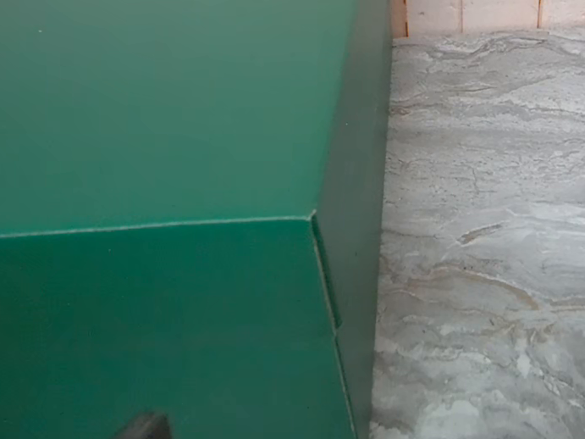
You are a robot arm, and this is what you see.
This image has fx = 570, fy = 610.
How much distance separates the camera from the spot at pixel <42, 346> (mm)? 187 millimetres
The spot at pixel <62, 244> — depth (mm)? 162 millimetres
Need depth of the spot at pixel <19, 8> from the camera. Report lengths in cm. 28.5 centimetres
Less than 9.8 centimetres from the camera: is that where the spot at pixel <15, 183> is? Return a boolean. false
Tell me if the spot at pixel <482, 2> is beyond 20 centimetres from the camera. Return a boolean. true
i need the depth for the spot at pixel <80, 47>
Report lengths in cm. 24.2 centimetres
